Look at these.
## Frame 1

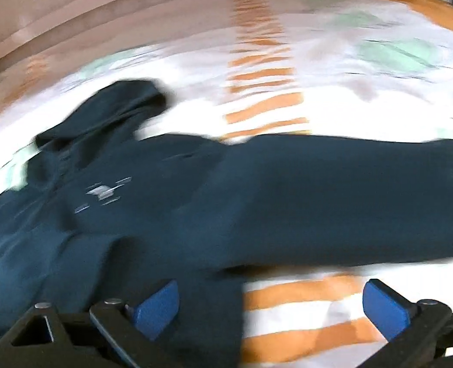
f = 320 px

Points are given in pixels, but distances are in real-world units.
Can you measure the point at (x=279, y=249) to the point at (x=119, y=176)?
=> 21.6cm
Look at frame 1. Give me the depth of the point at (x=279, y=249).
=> 17.9cm
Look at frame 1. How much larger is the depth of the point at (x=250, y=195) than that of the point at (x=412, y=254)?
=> 3.9cm
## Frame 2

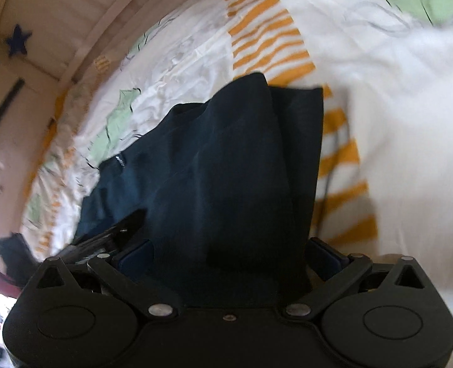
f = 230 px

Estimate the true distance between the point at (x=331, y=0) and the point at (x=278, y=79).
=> 13.8cm
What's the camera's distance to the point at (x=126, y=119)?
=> 46.9cm
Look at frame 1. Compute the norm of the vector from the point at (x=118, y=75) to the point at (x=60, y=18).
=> 75.3cm
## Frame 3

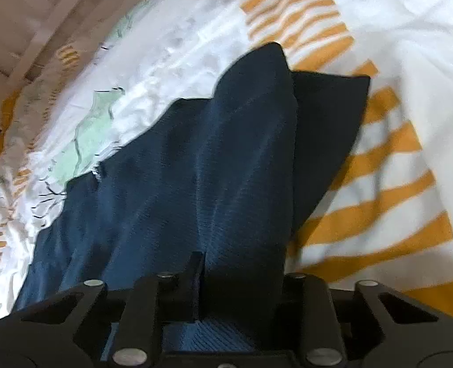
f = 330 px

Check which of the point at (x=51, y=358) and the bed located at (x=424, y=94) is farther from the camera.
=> The bed located at (x=424, y=94)
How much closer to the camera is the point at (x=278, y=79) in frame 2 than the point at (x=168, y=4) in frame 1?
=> 82.3cm
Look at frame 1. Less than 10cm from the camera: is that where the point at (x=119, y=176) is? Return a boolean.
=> False
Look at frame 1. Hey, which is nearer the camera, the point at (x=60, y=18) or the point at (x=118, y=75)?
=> The point at (x=118, y=75)
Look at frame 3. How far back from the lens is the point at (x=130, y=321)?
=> 7.0cm
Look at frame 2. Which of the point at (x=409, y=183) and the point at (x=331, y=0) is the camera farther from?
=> The point at (x=331, y=0)
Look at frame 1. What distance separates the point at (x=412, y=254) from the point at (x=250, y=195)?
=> 10.5cm
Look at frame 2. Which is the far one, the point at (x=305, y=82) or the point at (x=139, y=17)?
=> The point at (x=139, y=17)
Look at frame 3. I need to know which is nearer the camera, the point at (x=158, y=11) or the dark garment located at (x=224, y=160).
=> The dark garment located at (x=224, y=160)
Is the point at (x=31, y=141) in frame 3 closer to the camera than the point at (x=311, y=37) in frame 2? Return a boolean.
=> False
